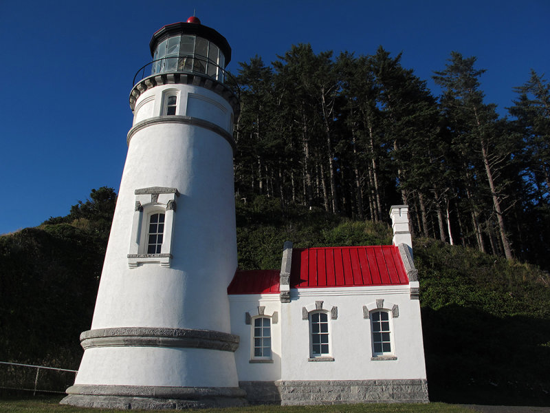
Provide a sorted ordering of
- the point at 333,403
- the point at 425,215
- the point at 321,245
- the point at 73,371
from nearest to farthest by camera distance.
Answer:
the point at 333,403 < the point at 73,371 < the point at 321,245 < the point at 425,215

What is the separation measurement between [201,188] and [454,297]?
47.2 feet

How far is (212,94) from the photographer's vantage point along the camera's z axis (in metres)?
14.6

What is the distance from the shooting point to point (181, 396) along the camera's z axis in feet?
33.6

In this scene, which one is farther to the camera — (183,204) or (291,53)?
(291,53)

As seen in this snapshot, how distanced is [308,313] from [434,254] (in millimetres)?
14435

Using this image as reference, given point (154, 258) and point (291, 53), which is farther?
point (291, 53)

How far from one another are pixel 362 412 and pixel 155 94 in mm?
12249

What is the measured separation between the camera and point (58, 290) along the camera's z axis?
18.8m

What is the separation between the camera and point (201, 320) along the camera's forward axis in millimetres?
11617

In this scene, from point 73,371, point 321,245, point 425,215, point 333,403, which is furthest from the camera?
point 425,215

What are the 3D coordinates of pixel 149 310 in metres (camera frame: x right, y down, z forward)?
(-3.61, 2.97, 11.19)

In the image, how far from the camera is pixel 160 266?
11.7 meters

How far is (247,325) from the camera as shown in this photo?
41.4ft

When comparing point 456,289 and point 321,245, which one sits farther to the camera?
point 321,245

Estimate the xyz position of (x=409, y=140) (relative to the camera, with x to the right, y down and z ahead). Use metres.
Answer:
(10.40, -5.08, 30.09)

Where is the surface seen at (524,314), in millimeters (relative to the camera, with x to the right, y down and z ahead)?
(12189, 5296, 19031)

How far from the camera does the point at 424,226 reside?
2983 centimetres

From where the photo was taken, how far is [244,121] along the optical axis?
114 feet

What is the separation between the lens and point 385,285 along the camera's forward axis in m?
12.3

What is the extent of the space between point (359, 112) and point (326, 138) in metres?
3.77

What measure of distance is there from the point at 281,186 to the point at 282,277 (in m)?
20.2

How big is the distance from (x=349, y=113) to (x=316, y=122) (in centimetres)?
320
